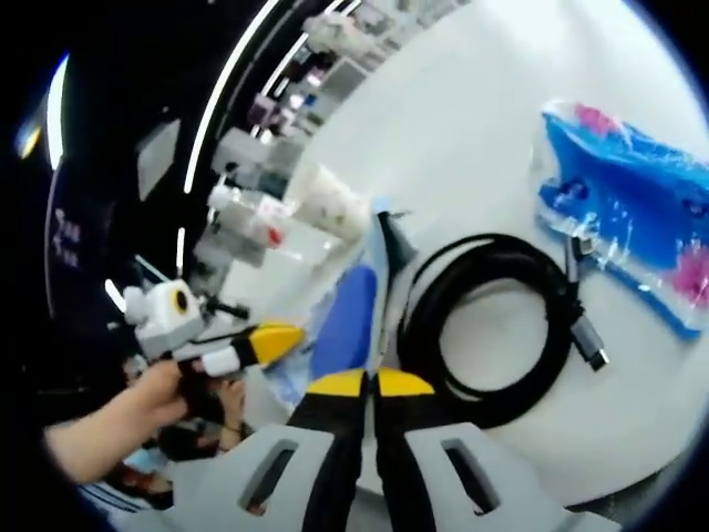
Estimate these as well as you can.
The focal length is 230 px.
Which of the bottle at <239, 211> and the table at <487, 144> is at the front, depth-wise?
the table
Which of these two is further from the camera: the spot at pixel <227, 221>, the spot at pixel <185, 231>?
the spot at pixel <185, 231>
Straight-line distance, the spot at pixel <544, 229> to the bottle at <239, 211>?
0.299 m
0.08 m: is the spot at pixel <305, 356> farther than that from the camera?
yes
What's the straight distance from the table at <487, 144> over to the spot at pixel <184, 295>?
0.322 m
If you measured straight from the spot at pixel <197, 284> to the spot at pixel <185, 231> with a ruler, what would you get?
1.257 m
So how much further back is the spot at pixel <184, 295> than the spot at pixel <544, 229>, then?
0.082 m
